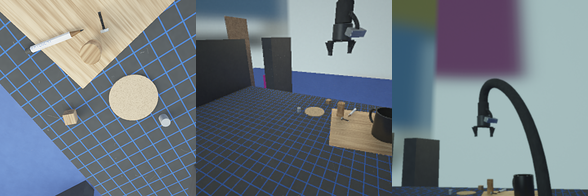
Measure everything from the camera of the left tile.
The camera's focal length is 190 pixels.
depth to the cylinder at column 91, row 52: 26.4 centimetres.
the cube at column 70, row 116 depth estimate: 35.6 centimetres.
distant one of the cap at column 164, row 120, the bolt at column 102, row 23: The cap.
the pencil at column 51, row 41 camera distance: 31.7 centimetres.
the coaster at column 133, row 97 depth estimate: 35.3 centimetres.
